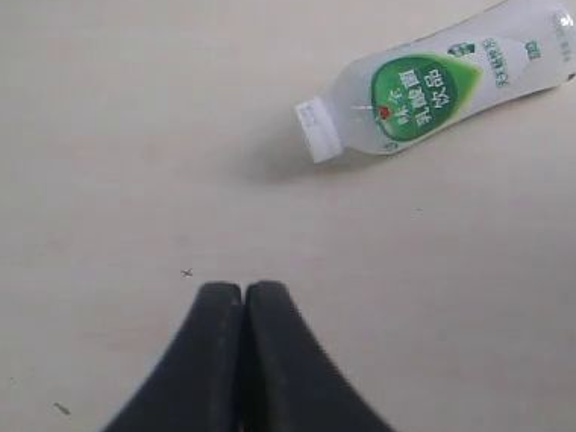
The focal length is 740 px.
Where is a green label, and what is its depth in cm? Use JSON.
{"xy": [420, 90], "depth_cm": 45.3}
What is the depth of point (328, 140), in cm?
46.8
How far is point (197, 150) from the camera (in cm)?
56.4
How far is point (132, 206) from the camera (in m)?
0.541
